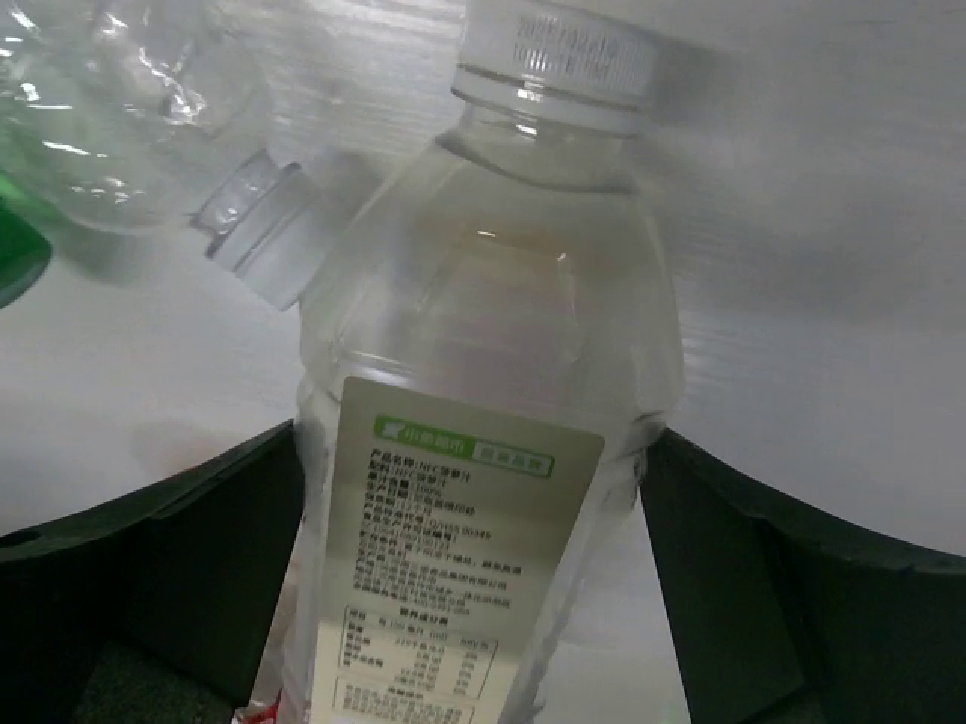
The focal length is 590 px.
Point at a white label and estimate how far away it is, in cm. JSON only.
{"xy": [458, 498], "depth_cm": 11.9}
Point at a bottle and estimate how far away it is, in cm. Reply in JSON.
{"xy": [494, 294], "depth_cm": 11.3}
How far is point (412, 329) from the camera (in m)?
0.11
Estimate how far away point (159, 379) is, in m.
0.21
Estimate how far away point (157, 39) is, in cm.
14.6
